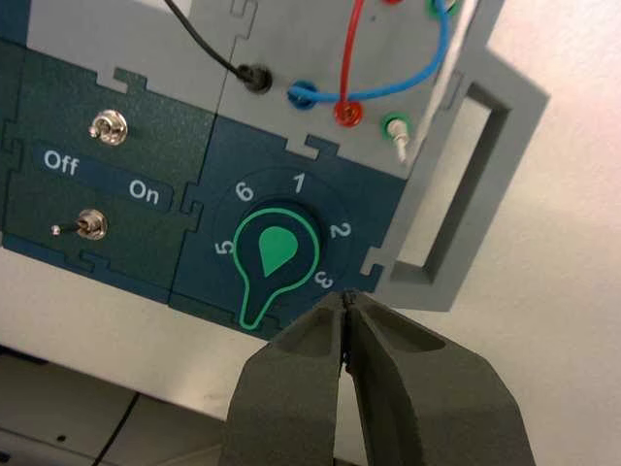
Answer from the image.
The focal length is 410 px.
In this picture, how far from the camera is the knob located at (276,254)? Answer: 19.5 centimeters
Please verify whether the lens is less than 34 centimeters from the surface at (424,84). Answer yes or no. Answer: yes
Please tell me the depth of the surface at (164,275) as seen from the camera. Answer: 22.8 centimeters
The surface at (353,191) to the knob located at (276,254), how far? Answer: 5.0 centimeters
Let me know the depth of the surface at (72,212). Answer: 22.3 centimeters
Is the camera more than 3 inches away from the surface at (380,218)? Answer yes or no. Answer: yes
